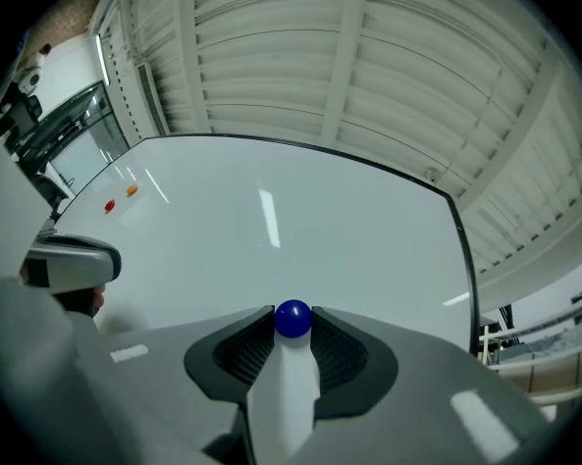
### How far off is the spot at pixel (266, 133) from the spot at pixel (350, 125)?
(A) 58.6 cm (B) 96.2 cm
(B)

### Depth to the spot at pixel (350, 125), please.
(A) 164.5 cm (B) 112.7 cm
(B)

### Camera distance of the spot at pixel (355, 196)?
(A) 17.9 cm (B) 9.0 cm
(A)

